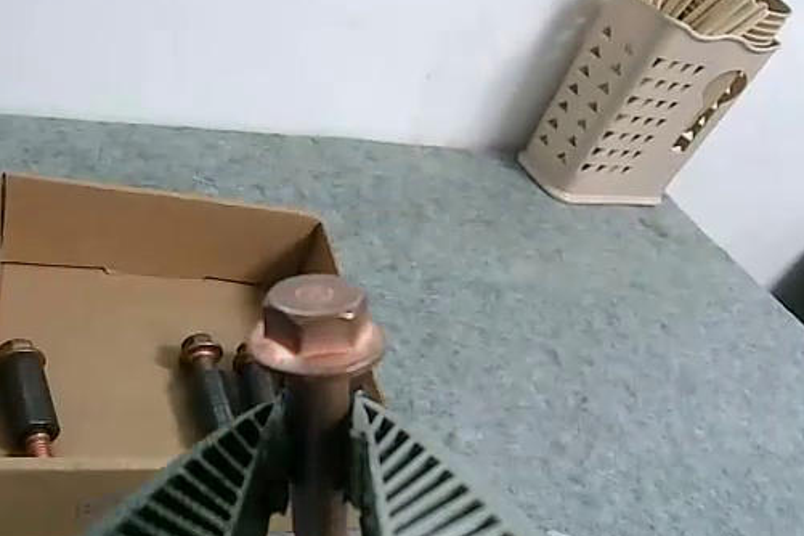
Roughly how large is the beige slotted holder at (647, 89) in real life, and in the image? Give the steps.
True span ≈ 15.8 cm
Edges: (592, 203), (689, 27)
Span in the image = √((689 - 592)² + (203 - 27)²) = 201 px
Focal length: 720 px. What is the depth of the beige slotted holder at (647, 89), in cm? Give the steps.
Depth = focal length · true span / span in the image = 720 · 15.8 / 201 = 56.6 cm
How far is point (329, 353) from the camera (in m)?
0.106
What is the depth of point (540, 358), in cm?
44.8
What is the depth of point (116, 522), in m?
0.097
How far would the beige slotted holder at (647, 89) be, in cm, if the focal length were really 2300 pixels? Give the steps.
Depth = focal length · true span / span in the image = 2300 · 15.8 / 201 = 180.8 cm
